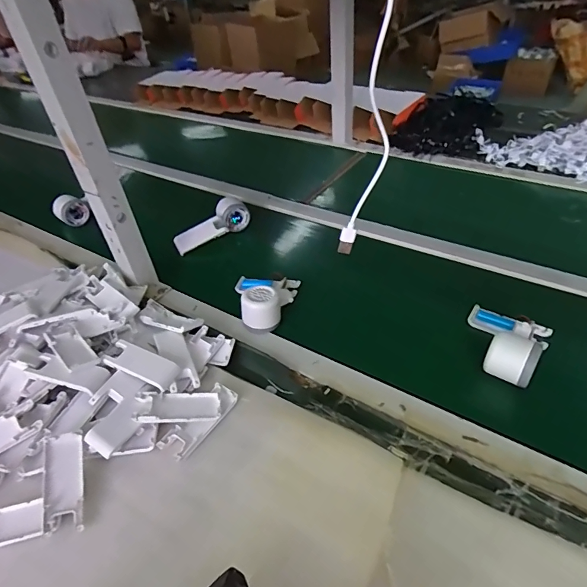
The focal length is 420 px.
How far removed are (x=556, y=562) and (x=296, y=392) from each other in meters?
0.312

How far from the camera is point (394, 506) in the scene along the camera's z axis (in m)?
0.428

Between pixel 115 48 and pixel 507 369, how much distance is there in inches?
101.59

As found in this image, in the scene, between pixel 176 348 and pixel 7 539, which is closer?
pixel 7 539

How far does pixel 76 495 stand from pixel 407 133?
104.6 centimetres

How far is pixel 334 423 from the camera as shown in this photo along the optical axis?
510mm

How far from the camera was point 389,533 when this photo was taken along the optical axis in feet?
1.351

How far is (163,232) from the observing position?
769 mm

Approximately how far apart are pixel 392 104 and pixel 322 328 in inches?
30.57

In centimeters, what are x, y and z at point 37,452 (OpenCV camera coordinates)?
(-29.2, 18.1, 47.9)

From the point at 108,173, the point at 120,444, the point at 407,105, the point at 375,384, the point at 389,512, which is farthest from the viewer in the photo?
the point at 407,105

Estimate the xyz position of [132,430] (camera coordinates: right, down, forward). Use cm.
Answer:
(-18.9, 16.1, 49.3)

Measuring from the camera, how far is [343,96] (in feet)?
3.471

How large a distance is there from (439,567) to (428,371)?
236 mm

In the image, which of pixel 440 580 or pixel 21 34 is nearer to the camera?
pixel 440 580

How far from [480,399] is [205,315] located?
1.377ft

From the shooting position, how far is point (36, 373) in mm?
528

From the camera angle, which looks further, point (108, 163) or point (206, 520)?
point (108, 163)

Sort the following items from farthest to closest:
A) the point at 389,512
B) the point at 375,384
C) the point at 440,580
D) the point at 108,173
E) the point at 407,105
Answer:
the point at 407,105, the point at 108,173, the point at 375,384, the point at 389,512, the point at 440,580

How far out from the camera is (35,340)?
58.6 centimetres

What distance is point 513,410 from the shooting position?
524 millimetres

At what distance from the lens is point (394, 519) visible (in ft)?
1.376

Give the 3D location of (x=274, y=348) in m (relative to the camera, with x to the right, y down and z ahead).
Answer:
(-0.028, 0.080, 0.605)
